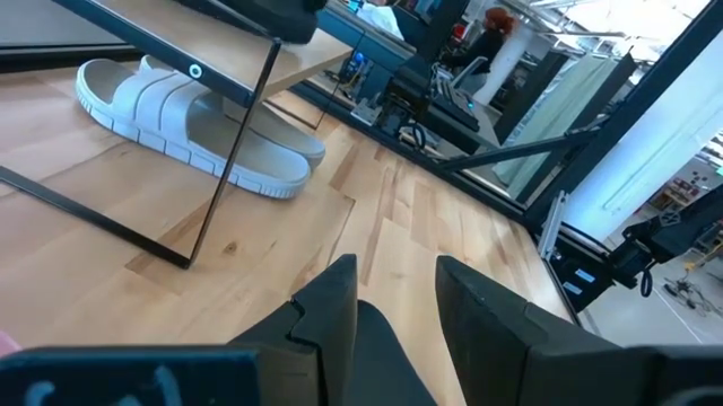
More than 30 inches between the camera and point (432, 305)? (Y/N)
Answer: N
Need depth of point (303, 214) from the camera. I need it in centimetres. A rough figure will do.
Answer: approximately 42 centimetres
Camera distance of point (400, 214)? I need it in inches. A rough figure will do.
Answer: approximately 21 inches
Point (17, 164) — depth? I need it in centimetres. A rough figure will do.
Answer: approximately 28 centimetres
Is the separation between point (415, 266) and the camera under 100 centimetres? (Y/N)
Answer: Y
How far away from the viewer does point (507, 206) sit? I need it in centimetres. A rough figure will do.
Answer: approximately 76 centimetres
